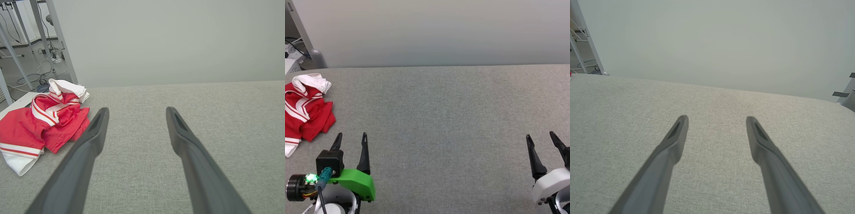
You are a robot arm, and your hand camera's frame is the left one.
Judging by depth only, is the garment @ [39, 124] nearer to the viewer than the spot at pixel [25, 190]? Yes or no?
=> No.
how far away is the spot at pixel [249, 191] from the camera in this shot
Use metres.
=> 0.21
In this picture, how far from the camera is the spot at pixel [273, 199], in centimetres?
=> 20
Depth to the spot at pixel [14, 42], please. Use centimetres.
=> 204
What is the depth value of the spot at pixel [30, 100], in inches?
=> 29
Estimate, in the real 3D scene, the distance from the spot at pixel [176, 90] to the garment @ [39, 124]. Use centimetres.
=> 34
